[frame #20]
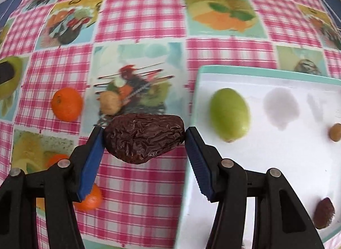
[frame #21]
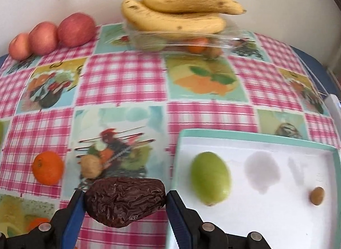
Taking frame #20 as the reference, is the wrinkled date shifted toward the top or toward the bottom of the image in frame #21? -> toward the bottom
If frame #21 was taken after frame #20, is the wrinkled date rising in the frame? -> no
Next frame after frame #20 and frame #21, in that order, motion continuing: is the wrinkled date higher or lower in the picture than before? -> lower
